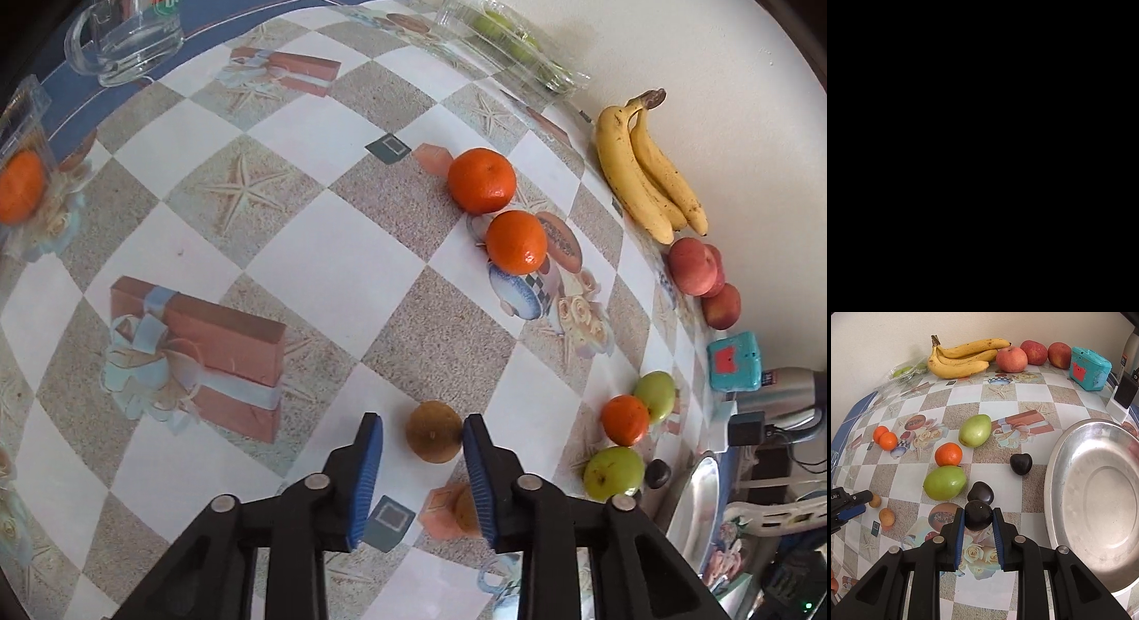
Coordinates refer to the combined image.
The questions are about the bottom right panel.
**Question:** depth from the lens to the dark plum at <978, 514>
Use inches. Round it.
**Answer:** 4 in

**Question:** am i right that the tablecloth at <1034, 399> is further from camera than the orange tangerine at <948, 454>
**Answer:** yes

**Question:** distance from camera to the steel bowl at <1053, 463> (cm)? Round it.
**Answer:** 14 cm

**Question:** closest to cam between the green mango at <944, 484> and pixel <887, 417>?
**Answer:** the green mango at <944, 484>

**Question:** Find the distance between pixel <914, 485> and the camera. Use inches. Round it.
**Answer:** 7 in

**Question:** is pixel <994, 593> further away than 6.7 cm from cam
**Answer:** yes

